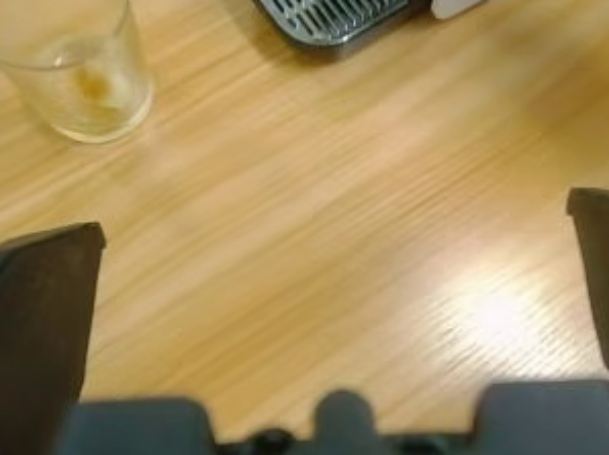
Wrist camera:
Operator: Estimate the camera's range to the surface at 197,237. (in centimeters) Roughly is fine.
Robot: 34 centimeters
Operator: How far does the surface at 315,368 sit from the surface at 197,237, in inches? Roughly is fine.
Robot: 4 inches
